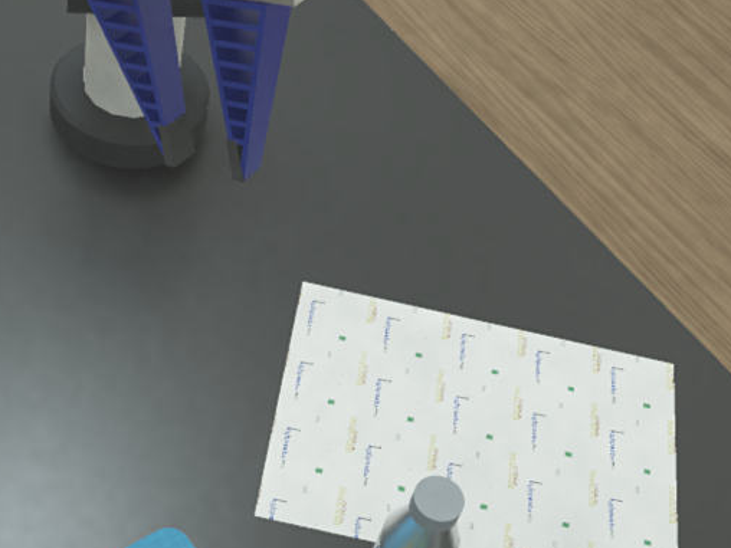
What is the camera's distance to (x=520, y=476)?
96.1cm

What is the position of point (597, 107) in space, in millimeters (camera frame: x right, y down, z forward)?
(426, -306, 2476)

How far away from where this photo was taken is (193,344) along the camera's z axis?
3.212 feet

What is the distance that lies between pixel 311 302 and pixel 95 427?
19.9cm

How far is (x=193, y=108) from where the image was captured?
1083 mm

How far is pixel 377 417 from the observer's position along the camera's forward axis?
3.181 ft

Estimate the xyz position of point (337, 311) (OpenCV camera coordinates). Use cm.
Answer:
(-2.2, 2.9, 102.4)

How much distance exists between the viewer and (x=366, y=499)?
92.5 centimetres

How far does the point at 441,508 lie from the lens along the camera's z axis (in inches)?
29.98

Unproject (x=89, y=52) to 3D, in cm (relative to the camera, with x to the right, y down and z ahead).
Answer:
(-21.5, -17.3, 103.5)

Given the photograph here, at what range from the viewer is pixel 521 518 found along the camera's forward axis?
940 mm

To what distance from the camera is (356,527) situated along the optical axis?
0.910 m

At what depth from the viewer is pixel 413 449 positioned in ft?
3.144
